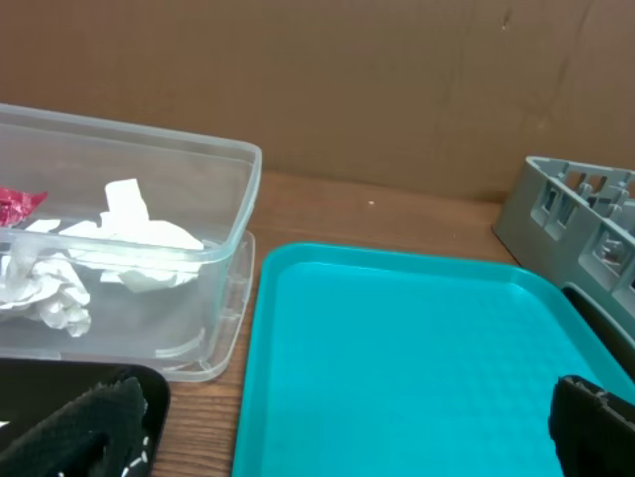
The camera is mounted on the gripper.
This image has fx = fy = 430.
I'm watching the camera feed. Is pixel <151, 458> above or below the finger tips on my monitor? below
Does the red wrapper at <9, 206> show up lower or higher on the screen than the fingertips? higher
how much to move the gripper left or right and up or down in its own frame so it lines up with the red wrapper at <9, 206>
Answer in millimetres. left 277 mm / down 57 mm
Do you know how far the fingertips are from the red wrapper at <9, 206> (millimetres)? 380 mm
